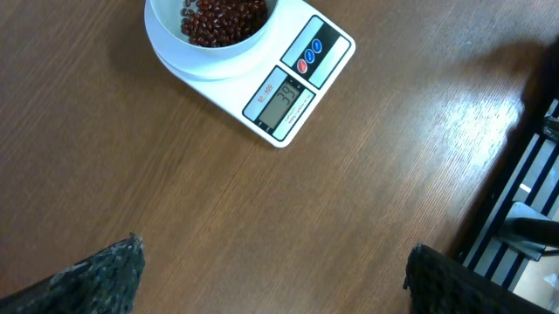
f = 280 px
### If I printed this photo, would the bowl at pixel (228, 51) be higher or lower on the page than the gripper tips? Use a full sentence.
In the photo, the bowl at pixel (228, 51) appears higher than the gripper tips.

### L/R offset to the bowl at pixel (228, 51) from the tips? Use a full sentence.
Laterally, the bowl at pixel (228, 51) lies away from the gripper tips by 5 cm to the left.

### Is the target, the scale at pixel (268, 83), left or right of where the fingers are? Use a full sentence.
Horizontally, the scale at pixel (268, 83) is offset from the gripper to the left.

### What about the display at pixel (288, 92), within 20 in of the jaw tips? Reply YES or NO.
YES

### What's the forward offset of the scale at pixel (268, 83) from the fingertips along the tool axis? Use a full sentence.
Projected onto the approach axis, the distance from the fingertips to the scale at pixel (268, 83) comes to 25 cm.

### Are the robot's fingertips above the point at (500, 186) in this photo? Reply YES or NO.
NO.

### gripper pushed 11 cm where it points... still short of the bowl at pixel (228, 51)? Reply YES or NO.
YES

